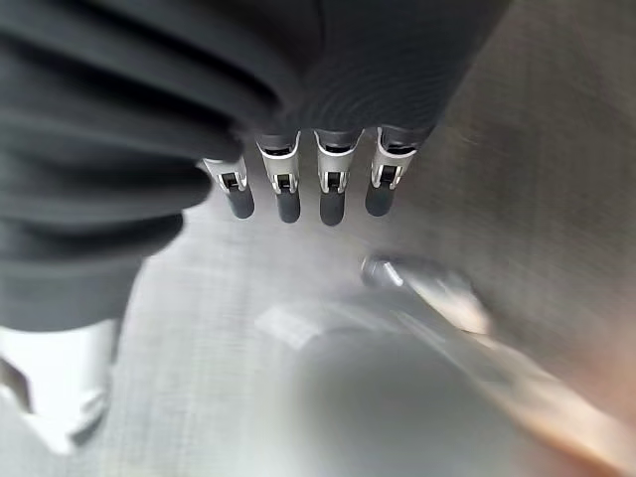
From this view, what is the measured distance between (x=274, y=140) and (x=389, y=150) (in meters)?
0.052

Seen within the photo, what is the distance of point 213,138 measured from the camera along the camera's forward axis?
6.7 cm

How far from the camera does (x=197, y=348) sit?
0.553 m

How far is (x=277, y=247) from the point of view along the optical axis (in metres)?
0.547

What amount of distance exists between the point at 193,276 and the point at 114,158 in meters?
0.505

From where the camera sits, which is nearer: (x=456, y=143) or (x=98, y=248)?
(x=98, y=248)

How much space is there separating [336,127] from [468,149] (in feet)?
1.802

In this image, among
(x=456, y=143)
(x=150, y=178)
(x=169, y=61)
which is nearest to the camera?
(x=169, y=61)

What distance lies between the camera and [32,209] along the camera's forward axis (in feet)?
0.211

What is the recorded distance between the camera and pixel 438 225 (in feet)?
1.744

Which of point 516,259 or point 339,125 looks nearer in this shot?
point 339,125

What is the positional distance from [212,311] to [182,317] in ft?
0.170

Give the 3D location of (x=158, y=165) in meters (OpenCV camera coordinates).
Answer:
(-0.035, -0.021, 0.075)

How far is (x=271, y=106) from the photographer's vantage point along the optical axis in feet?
0.223

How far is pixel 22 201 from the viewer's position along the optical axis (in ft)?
0.205

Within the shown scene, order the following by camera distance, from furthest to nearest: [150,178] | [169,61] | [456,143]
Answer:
[456,143] → [150,178] → [169,61]

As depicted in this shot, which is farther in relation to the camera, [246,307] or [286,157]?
[246,307]

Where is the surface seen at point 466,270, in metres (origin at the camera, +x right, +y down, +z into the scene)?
(0.275, 0.026, 0.530)

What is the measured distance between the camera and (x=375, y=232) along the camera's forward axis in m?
0.529

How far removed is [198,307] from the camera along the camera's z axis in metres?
0.549

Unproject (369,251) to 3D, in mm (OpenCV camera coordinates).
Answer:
(111, -6, 529)

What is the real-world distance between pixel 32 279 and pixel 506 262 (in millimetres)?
617
